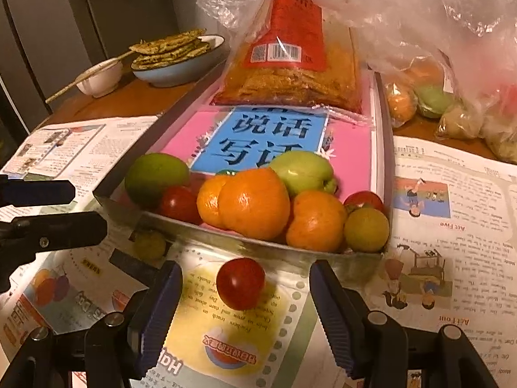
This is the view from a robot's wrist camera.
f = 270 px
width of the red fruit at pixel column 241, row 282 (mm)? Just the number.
29
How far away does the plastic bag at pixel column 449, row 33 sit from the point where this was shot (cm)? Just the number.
17.0
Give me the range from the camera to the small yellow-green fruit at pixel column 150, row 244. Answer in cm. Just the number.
18.8
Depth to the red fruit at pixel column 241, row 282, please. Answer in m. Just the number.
0.147
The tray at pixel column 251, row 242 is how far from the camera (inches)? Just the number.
5.8
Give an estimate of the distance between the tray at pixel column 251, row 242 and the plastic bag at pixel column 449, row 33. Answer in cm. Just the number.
26.5
